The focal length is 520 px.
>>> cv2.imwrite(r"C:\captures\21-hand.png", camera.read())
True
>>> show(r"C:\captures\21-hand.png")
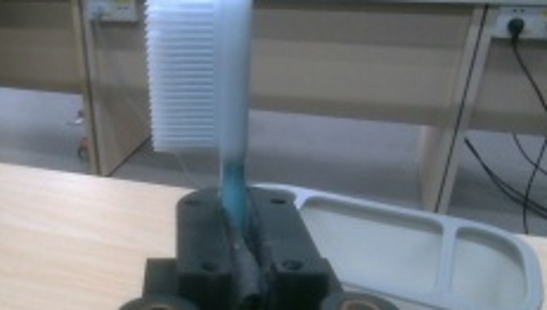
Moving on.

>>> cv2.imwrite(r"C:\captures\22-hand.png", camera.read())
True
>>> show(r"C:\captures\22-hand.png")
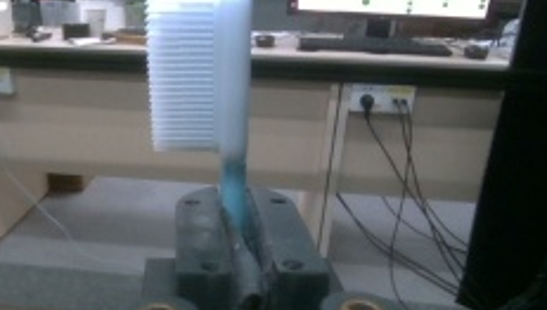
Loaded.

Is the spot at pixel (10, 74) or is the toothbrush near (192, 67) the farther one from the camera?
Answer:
spot at pixel (10, 74)
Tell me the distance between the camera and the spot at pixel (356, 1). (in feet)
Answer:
6
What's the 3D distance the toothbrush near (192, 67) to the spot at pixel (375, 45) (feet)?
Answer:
5
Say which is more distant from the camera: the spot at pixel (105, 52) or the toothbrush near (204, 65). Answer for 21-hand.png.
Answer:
spot at pixel (105, 52)
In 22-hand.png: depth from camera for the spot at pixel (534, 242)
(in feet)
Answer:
4
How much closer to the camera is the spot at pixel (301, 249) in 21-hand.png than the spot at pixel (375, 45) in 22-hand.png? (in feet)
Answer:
5
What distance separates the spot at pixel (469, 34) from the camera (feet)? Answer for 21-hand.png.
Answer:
5
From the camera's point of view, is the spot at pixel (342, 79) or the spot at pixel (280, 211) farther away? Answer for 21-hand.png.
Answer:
spot at pixel (342, 79)
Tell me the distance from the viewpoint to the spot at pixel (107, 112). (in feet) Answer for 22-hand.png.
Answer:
5
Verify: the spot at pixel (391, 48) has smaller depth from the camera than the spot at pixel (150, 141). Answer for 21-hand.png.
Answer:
yes
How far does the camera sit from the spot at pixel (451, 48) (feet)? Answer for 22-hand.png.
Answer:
5
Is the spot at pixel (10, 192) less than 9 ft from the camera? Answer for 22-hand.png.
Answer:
yes
